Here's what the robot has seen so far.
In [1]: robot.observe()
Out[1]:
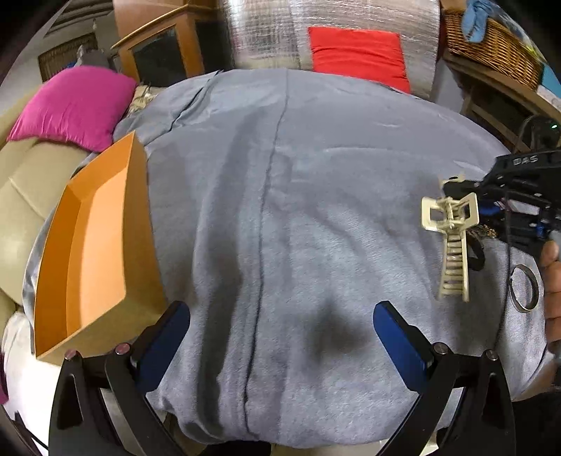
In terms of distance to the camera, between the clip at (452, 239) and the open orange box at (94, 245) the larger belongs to the open orange box.
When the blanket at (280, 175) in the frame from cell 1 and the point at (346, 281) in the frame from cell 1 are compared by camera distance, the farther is the blanket at (280, 175) in the frame from cell 1.
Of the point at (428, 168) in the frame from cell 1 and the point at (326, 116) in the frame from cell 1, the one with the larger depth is the point at (326, 116) in the frame from cell 1.
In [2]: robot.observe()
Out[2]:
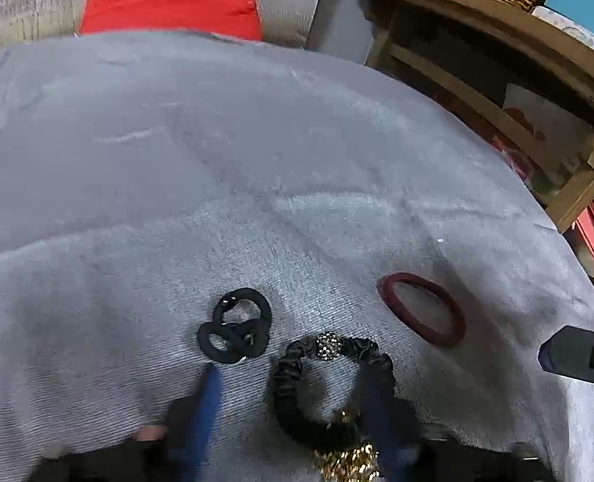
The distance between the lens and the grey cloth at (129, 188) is 20cm.
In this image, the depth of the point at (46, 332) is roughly 12cm.
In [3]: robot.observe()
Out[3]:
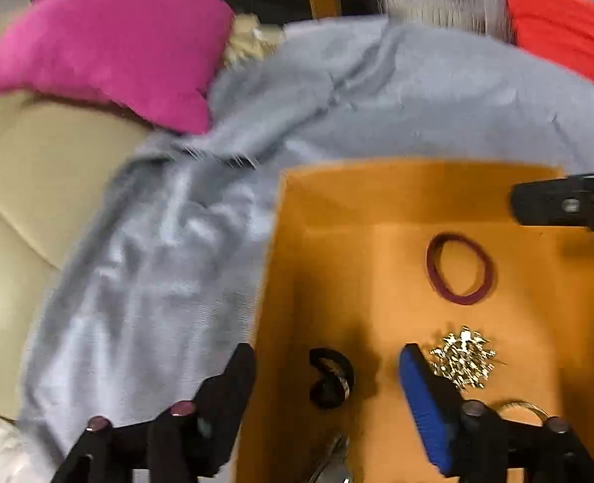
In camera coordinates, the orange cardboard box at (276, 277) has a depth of 17cm.
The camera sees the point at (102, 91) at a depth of 28cm.
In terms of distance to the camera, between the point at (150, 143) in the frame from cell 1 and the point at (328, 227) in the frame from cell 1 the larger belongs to the point at (150, 143) in the frame from cell 1.
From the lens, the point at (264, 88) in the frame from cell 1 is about 48cm away.
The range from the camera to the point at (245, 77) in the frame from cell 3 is 41cm.
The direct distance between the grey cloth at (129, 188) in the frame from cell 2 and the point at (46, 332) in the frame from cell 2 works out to 11cm.
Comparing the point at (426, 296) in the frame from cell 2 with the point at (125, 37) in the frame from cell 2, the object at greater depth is the point at (125, 37) in the frame from cell 2.
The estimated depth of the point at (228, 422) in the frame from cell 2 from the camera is 12cm.
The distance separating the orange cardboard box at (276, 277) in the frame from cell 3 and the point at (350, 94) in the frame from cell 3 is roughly 36cm.
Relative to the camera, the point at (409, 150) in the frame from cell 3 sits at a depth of 29cm.
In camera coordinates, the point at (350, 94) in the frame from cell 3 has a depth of 42cm.
